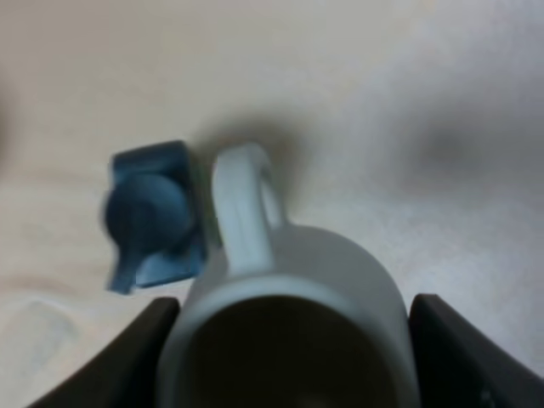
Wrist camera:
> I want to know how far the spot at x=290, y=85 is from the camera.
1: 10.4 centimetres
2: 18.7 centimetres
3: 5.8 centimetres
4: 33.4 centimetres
4
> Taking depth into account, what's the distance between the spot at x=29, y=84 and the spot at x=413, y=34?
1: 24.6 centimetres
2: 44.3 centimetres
1
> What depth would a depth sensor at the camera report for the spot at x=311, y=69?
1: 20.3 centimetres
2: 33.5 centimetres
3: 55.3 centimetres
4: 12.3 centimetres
2
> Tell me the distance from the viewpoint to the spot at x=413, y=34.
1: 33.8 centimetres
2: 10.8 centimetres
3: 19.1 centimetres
1
